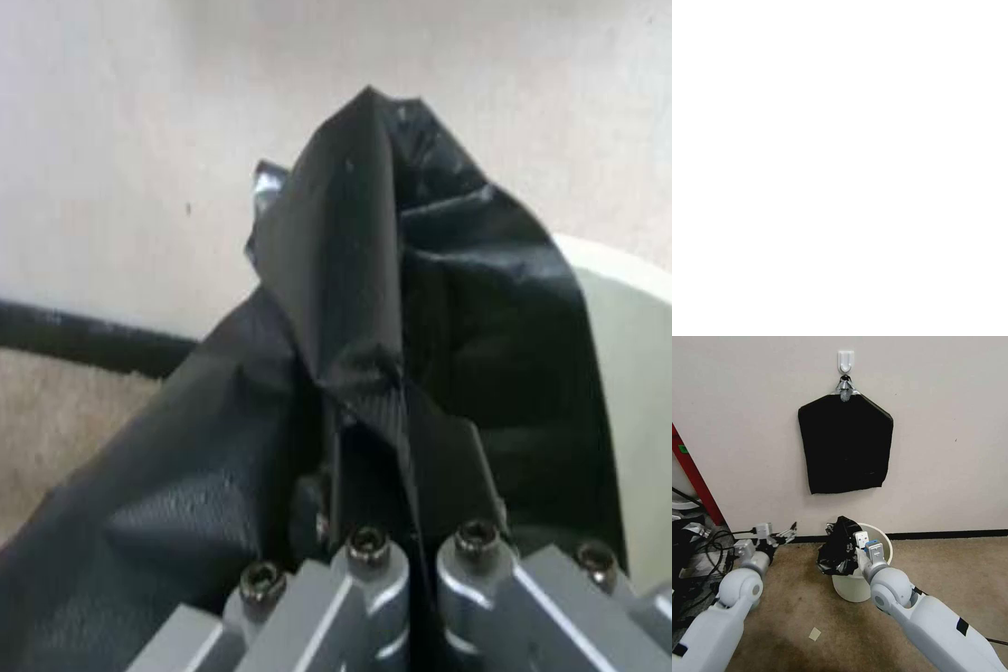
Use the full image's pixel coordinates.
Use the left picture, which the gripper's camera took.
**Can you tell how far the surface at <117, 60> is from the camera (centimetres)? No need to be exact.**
In camera coordinates, the surface at <117, 60> has a depth of 38 cm.

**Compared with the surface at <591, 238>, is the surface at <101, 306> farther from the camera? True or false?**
true

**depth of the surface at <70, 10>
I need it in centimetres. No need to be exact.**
The surface at <70, 10> lies at roughly 36 cm from the camera.

